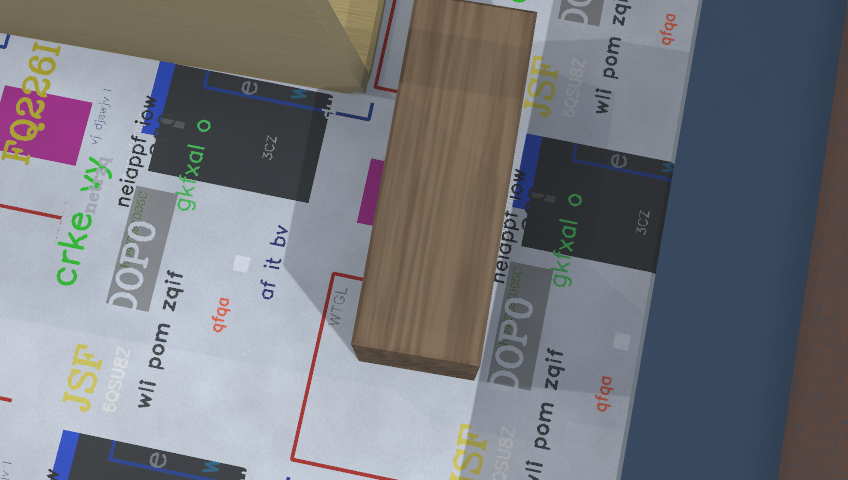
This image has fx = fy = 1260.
Q1. From where this photo was taken, how far away is the block at (444, 188)? Answer in centimeters. No need to be exact. Answer in a sentence.
A1. Seen from the camera, the block at (444, 188) lies at a depth of 45 cm.

Q2. Estimate the distance between the camera and pixel (351, 58). Answer in centimeters. No need to be exact. Answer in a sentence.
A2. Relative to the camera, pixel (351, 58) sits at a depth of 44 cm.

Q3. For this photo, is pixel (715, 449) or pixel (394, 202) closer to the camera? Answer in a sentence.
A3. When pixel (715, 449) and pixel (394, 202) are compared by distance to the camera, the closer is pixel (394, 202).

Q4. Is the distance from the camera to pixel (73, 32) smaller than the distance from the camera to pixel (834, 288)? True or false?
A4. true

Q5. What depth does the camera see pixel (352, 33) at? Answer in centimeters. No need to be exact. Tell me briefly.
A5. The camera is separated from pixel (352, 33) by 51 cm.

Q6. Tell me how far into the scene pixel (499, 208) sits, measured from the camera. Answer in centimeters. No need to be exact. Tell me briefly.
A6. The scene depth at pixel (499, 208) is 45 cm.

Q7. Estimate the distance that separates pixel (351, 58) and the block at (444, 188). Answer in centimeters. No need to be exact. Answer in a sentence.
A7. The vector from pixel (351, 58) to the block at (444, 188) has a length of 6 cm.

